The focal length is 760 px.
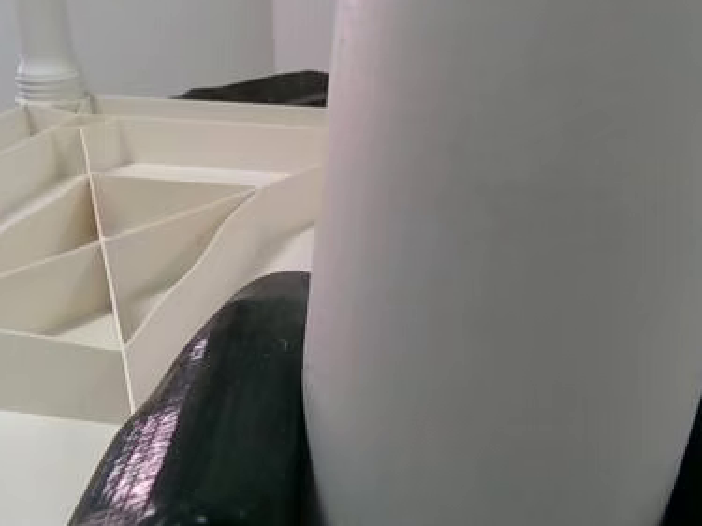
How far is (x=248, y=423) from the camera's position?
61mm

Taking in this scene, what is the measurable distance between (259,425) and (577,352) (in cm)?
2.5

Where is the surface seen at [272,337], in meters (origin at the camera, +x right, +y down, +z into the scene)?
(-0.007, 0.007, 0.069)

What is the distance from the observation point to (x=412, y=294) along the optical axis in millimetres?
55

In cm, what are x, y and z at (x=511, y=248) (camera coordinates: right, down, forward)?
(1.1, -0.1, 5.2)

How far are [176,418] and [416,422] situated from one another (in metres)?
0.020

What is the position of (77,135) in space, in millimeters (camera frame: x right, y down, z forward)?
(-166, -78, 463)

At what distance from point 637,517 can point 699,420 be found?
0.034ft

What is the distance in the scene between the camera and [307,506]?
65mm

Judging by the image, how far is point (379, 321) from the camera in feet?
0.185

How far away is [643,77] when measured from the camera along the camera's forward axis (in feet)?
0.165

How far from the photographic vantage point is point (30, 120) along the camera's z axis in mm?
478

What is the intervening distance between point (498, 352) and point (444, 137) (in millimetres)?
16

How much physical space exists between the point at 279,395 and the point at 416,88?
0.028 metres

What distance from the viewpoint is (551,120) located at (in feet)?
0.166

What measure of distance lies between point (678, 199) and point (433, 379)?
2.2 centimetres

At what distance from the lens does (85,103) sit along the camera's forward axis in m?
0.482

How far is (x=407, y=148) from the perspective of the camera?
0.054 meters
